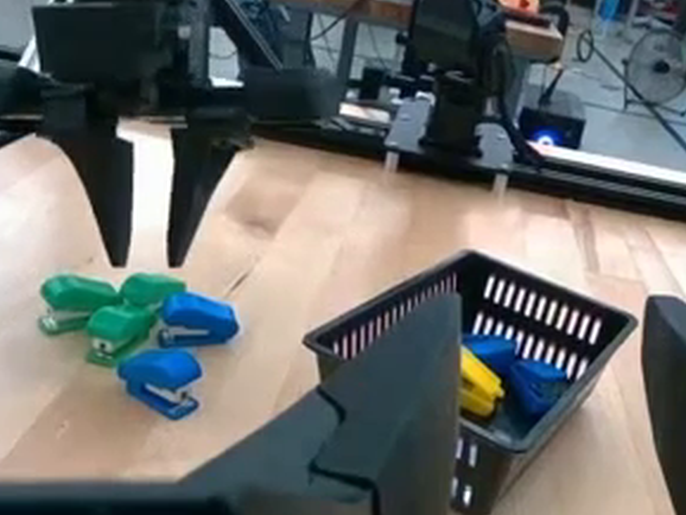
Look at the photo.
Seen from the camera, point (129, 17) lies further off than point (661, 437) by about 266 mm.
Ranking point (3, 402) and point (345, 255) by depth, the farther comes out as point (345, 255).
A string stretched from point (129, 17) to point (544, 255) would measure 374 mm.
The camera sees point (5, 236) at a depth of 518 mm.
